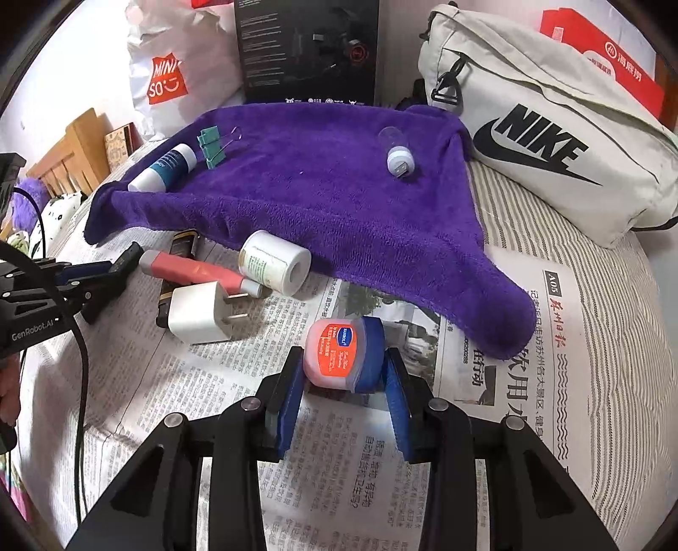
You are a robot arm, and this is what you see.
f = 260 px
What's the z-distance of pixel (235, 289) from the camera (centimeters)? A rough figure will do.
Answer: 14 centimeters.
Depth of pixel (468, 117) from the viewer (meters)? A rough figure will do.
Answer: 0.21 meters.
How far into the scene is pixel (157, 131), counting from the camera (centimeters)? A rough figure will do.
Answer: 31 centimeters.
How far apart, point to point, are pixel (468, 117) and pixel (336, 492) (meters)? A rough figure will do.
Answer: 0.33 meters.
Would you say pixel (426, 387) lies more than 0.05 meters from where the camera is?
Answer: Yes.
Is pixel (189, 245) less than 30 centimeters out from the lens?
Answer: Yes.
